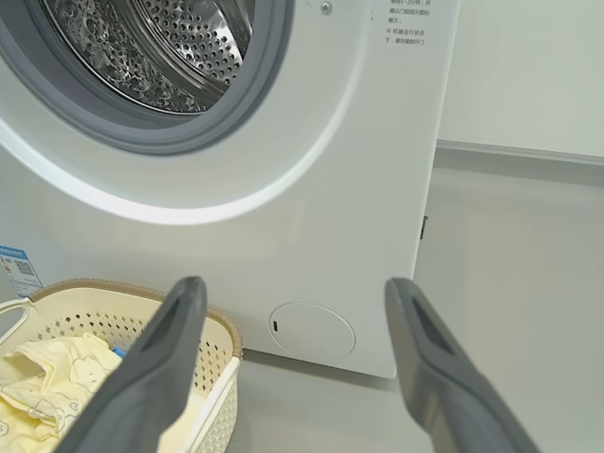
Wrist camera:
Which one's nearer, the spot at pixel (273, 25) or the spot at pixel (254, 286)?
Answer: The spot at pixel (273, 25).
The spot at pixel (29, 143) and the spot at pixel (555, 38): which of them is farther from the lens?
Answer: The spot at pixel (555, 38).
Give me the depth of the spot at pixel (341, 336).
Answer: Roughly 569 mm.
